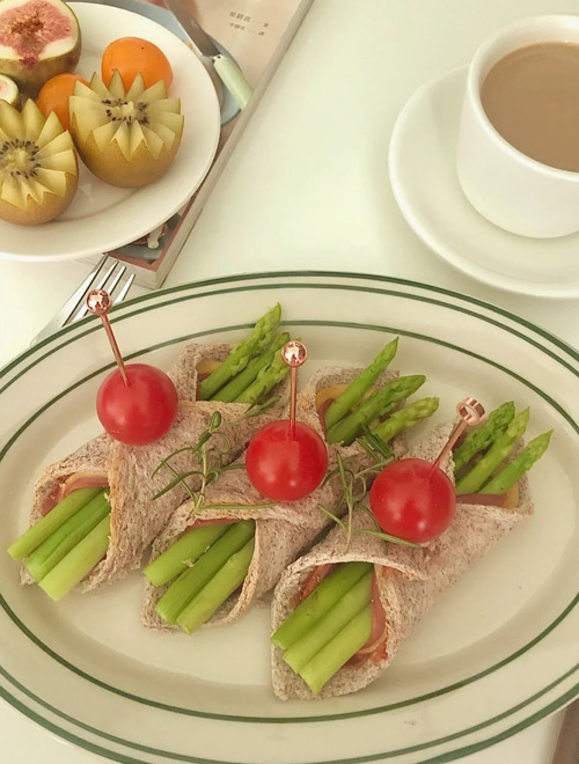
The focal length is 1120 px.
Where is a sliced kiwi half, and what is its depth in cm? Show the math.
Position in the image: (125, 130)
Endpoints: (74, 90), (169, 163)
Size in pixels = √((169 - 74)² + (163 - 90)²) = 120 px
Actual size ≈ 4.9 cm
Distance from the camera = focal length · actual size / size in pixels = 1120 · 4.9 / 120 = 45.7 cm
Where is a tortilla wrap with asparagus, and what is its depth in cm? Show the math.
Position in the image: (263, 515)
Endpoints: (145, 624), (420, 376)
Size in pixels = √((420 - 145)² + (624 - 376)²) = 370 px
Actual size ≈ 13.6 cm
Distance from the camera = focal length · actual size / size in pixels = 1120 · 13.6 / 370 = 41.2 cm
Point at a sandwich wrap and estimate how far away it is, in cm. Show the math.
Position in the image: (394, 578)
Endpoints: (273, 682), (523, 476)
Size in pixels = √((523 - 273)² + (682 - 476)²) = 324 px
Actual size ≈ 11.6 cm
Distance from the camera = focal length · actual size / size in pixels = 1120 · 11.6 / 324 = 40.1 cm
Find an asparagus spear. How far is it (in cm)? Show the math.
Position in the image: (330, 624)
Endpoints: (290, 667), (371, 570)
Size in pixels = √((371 - 290)² + (667 - 570)²) = 126 px
Actual size ≈ 4.5 cm
Distance from the camera = focal length · actual size / size in pixels = 1120 · 4.5 / 126 = 40.0 cm
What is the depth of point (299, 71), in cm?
51.8
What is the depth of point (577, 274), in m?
0.443
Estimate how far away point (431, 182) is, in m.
0.464
